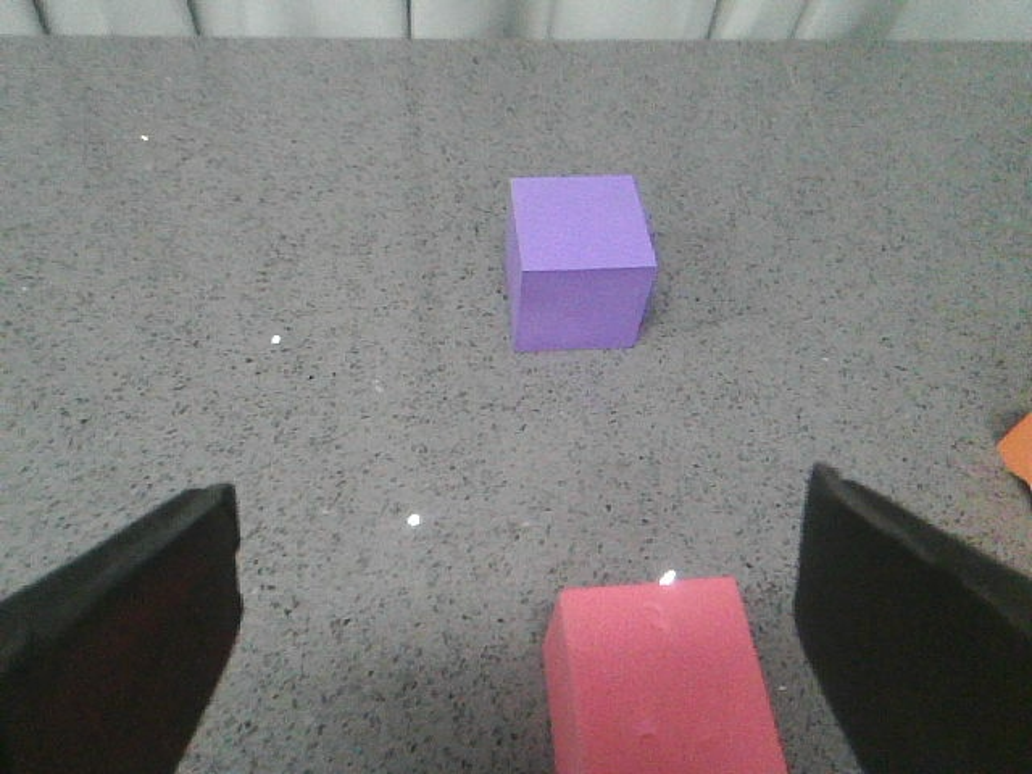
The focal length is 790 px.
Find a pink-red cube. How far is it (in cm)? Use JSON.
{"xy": [661, 679], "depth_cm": 24.5}
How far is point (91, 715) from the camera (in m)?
0.069
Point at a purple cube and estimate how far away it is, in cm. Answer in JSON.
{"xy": [579, 263], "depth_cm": 34.7}
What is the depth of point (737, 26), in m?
0.566
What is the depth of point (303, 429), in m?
0.359
